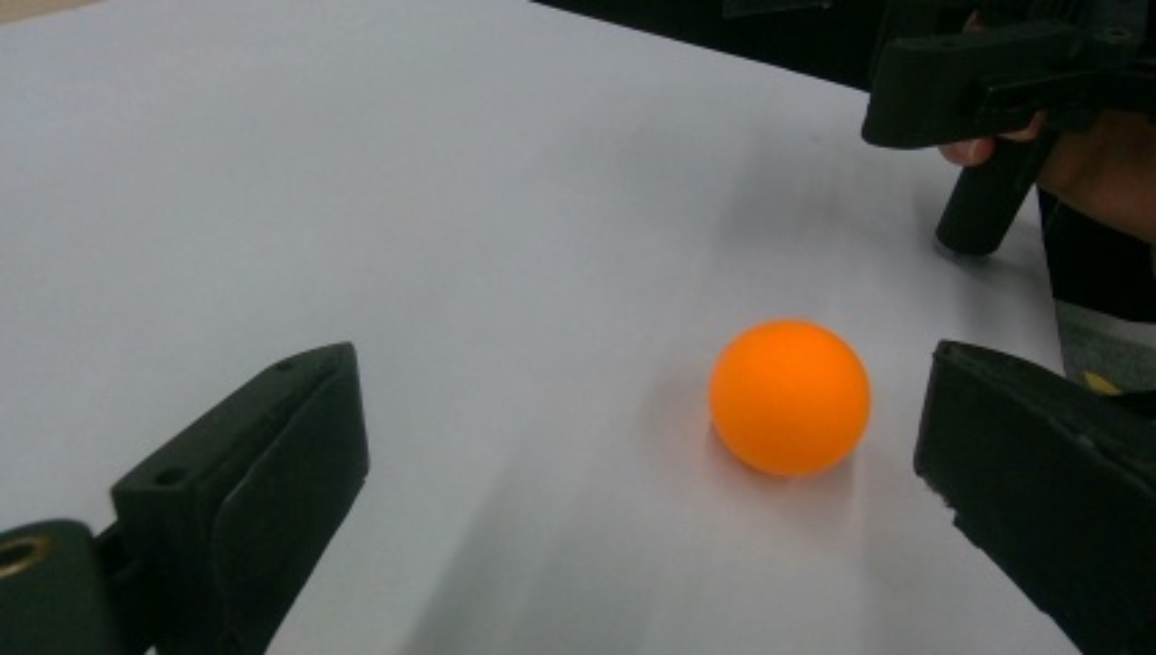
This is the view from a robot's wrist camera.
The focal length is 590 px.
What does the orange table tennis ball near <789, 380> measure across? -> The orange table tennis ball near <789, 380> has a width of 3.8 cm.
